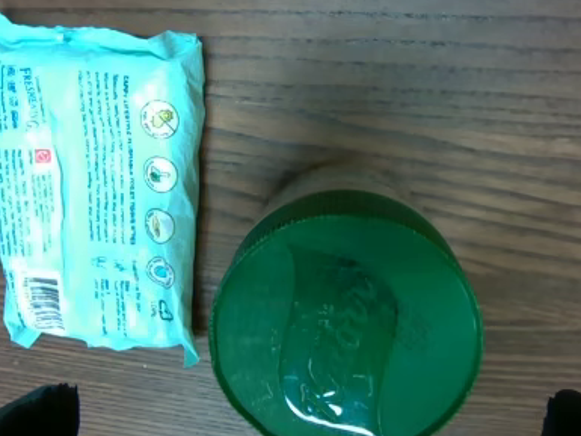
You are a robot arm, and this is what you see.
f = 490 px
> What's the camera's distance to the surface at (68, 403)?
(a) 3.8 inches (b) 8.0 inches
(a)
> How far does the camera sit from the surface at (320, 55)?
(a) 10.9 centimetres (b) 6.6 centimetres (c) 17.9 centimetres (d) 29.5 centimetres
(c)
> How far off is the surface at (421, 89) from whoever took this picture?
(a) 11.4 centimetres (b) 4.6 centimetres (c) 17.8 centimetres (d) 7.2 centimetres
(c)
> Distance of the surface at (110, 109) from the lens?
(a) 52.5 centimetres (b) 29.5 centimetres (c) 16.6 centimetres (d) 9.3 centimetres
(c)
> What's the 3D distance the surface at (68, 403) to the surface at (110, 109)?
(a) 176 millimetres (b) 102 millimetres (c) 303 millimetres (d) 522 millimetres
(b)
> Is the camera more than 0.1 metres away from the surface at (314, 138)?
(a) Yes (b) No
(a)
